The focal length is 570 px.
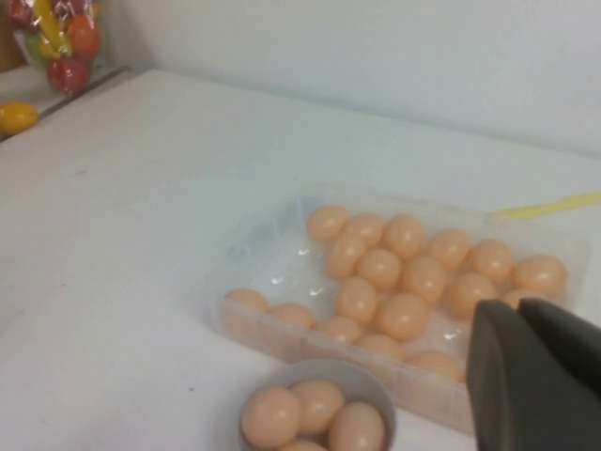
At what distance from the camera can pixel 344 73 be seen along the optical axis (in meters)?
0.85

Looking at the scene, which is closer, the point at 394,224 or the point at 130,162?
the point at 394,224

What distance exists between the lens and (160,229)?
28.06 inches

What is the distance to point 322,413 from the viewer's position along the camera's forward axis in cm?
42.7

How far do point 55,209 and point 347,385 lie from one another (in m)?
0.52

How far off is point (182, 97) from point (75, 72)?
0.20 m

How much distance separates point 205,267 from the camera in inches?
25.14

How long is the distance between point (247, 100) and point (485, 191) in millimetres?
473

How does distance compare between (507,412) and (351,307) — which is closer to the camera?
(507,412)

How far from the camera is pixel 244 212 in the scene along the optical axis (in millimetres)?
713

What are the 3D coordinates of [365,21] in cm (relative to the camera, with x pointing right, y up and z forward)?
(9.9, 28.7, 77.7)

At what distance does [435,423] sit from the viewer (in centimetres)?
45.3

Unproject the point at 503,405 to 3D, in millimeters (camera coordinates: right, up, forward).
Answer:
(29, -24, 80)

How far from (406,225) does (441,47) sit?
0.29 meters

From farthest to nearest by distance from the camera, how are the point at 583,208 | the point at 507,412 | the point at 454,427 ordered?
the point at 583,208, the point at 454,427, the point at 507,412

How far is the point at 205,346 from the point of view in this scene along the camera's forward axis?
1.781 ft

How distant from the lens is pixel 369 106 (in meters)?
0.86

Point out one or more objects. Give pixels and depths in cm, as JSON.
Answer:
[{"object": "box", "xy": [272, 258], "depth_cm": 62.1}]
